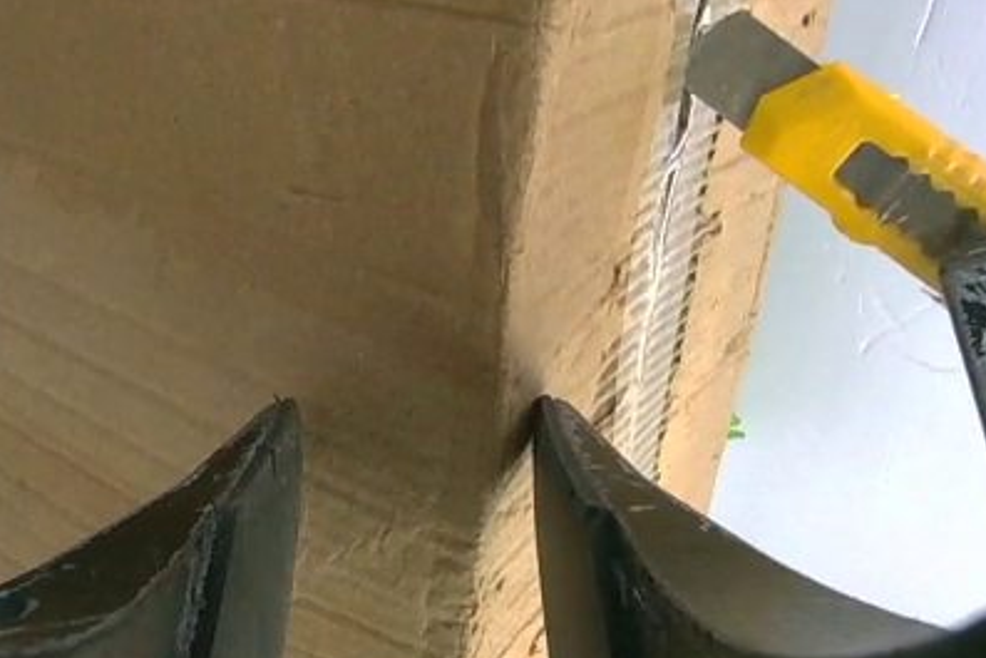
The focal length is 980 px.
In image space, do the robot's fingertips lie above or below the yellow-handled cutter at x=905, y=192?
below
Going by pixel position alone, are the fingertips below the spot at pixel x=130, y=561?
no
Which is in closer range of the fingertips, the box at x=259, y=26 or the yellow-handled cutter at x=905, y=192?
box
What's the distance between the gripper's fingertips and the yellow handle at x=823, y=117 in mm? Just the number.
89
